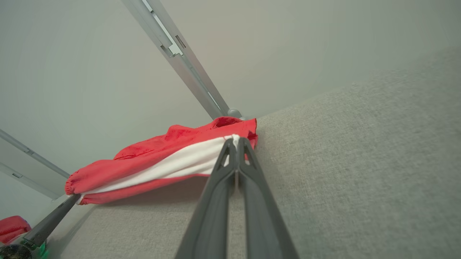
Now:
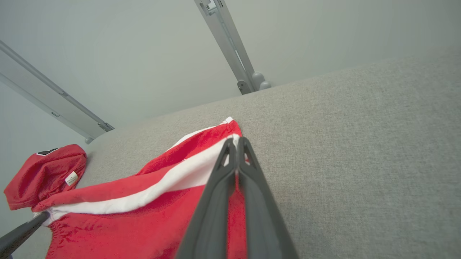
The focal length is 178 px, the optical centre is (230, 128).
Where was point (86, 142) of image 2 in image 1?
[51, 203]
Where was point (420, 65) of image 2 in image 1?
[412, 77]
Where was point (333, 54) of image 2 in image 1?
[307, 83]
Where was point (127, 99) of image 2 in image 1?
[97, 151]
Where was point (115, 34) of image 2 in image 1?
[78, 85]
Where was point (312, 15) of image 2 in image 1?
[277, 47]
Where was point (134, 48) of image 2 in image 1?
[99, 97]
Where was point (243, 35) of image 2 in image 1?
[212, 73]
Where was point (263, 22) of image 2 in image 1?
[229, 59]
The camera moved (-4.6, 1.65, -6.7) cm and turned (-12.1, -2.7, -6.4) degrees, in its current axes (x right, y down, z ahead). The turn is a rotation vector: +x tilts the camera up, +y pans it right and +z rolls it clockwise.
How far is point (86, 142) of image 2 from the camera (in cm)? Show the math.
In image 1: (51, 203)
Lens distortion: too large to triangulate
Estimated depth ≈ 105.3 cm
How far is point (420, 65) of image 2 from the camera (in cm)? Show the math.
In image 1: (412, 77)
Lens distortion: too large to triangulate
Estimated depth ≈ 22.5 cm
